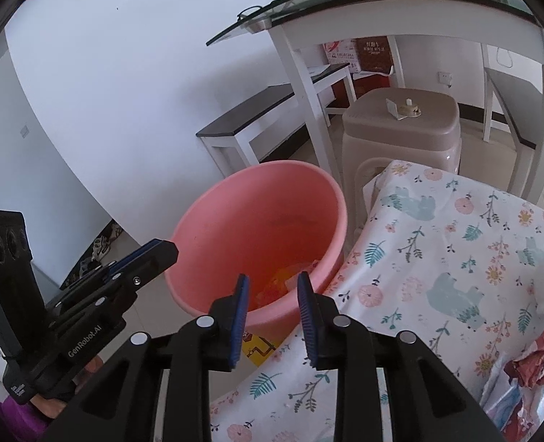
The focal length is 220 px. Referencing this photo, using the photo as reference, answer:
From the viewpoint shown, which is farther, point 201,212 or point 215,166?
point 215,166

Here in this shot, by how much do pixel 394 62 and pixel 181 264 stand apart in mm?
1496

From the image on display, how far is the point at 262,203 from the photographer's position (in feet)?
1.13

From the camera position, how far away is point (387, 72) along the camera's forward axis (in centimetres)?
103.2

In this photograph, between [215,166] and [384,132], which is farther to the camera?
[215,166]

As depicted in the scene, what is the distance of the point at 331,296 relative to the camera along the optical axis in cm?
17.9

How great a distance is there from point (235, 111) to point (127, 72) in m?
0.52

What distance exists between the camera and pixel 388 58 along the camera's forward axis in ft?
3.13

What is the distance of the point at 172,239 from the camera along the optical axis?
274 millimetres

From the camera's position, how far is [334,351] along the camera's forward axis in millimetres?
66

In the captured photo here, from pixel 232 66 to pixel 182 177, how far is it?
0.61 metres

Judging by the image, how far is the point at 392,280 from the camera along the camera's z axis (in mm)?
171

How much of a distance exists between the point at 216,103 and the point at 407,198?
3.184ft

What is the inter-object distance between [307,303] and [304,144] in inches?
55.70

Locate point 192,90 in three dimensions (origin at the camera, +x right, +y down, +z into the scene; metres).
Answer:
(-0.350, -0.575, 0.821)

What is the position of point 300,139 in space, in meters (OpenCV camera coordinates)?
(0.185, -0.524, 1.362)

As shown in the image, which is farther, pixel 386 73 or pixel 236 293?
pixel 386 73

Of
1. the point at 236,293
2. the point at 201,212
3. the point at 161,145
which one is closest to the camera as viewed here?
the point at 236,293

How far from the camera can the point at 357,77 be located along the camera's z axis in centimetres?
119.2

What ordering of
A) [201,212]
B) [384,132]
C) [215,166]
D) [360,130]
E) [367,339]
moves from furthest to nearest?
[215,166], [360,130], [384,132], [201,212], [367,339]

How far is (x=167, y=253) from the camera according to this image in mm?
142

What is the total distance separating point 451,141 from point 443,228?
26.0 centimetres

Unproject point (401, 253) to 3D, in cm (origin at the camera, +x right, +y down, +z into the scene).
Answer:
(12.3, 3.1, 18.4)
